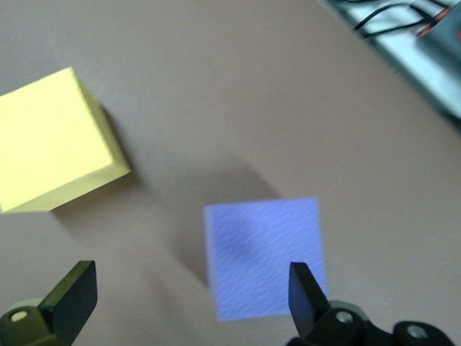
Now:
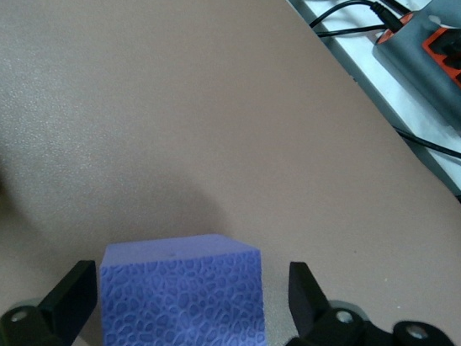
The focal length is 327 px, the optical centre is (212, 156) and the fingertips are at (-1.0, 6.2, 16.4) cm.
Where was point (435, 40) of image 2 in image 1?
out of view
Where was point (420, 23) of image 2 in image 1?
[455, 17]
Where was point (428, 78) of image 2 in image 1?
out of view
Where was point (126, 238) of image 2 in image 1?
[216, 202]
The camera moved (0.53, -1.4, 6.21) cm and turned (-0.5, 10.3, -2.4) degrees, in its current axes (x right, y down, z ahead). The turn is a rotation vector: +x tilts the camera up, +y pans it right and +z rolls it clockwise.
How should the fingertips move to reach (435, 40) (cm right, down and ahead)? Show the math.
Match in image 1: out of view, so can't triangulate
Estimated depth ~ 21.4 cm
Right of the camera ~ 14.7 cm
Down from the camera ~ -7.7 cm
From the fingertips = (right, down, depth) - fingertips = (14.7, -7.7, 21.4) - (-1.0, 6.2, 16.4) = (15.7, -13.9, 5.0) cm
Between the fingers? no
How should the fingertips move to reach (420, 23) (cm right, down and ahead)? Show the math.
Match in image 1: (455, 17)
Lens distortion: small
Without the rotation = (455, 17) rotated by (0.5, -10.3, 2.4) degrees = (379, 37)
Parallax in x = 379 - 420 = -41 px
Pixels from centre = 379 - 212 = 167 px
Depth = (focal length * move right - pixels from centre * move ahead) / parallax = (327 * 0.53 - 167 * 6.21) / (-41) = (173.31 - 1037.07) / (-41) = -863.76 / (-41) = 21.1 cm
Right of the camera = (x - centre x) * depth / focal length = (420 - 212) * 21.1 / 327 = 13.4 cm
Down from the camera = (y - centre y) * depth / focal length = (23 - 156) * 21.1 / 327 = -8.6 cm
From the fingertips = (right, down, depth) - fingertips = (13.4, -8.6, 21.1) - (-1.0, 6.2, 16.4) = (14.4, -14.8, 4.7) cm
Between the fingers? no
